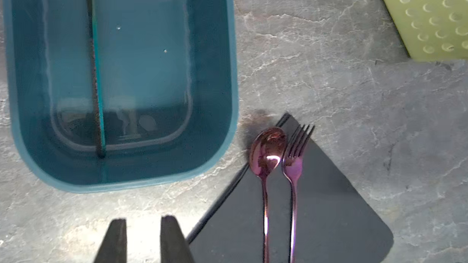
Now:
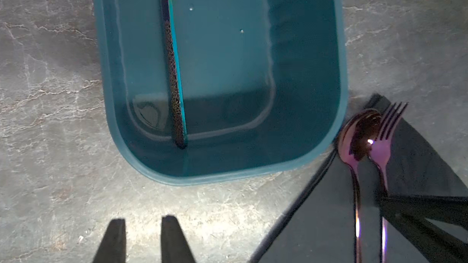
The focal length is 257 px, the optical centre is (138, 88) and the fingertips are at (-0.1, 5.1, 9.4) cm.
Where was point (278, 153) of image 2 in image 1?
[191, 161]
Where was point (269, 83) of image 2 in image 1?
[187, 99]
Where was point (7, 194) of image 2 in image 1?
out of view
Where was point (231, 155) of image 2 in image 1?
[150, 164]
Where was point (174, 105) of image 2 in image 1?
[95, 117]
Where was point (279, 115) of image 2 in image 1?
[193, 127]
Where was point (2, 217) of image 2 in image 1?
out of view
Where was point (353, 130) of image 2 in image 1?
[261, 145]
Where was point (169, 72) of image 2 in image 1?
[93, 85]
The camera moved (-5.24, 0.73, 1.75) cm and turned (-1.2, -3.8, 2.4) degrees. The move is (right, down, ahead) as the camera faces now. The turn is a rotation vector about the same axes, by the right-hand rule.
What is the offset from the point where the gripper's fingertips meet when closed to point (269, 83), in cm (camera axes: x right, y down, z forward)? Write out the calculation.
In image 1: (187, 99)
Lens distortion: small
Corrected for the turn = (187, 99) rotated by (1.2, 3.8, -2.4) degrees = (205, 91)
Parallax in x = 205 - 269 = -64 px
Pixels from centre = 205 - 138 = 67 px
Depth = (focal length · move right - pixels from centre · move ahead) / parallax = (257 · (-5.24) - 67 · 1.75) / (-64) = (-1346.68 - 117.25) / (-64) = -1463.93 / (-64) = 22.9 cm
Right of the camera = (x - centre x) · depth / focal length = (269 - 138) · 22.9 / 257 = 11.7 cm
Down from the camera = (y - centre y) · depth / focal length = (83 - 88) · 22.9 / 257 = -0.4 cm
Offset = (right, down, depth) - fingertips = (11.7, -0.4, 22.9) - (-0.1, 5.1, 9.4) = (11.8, -5.5, 13.5) cm
Between the fingers? no
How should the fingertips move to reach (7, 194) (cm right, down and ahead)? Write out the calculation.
In image 1: out of view, so can't triangulate
Estimated depth ≈ 21.6 cm
Right of the camera ≈ -11.1 cm
Down from the camera ≈ 8.4 cm
Offset = (right, down, depth) - fingertips = (-11.1, 8.4, 21.6) - (-0.1, 5.1, 9.4) = (-11.0, 3.3, 12.2) cm
Between the fingers? no
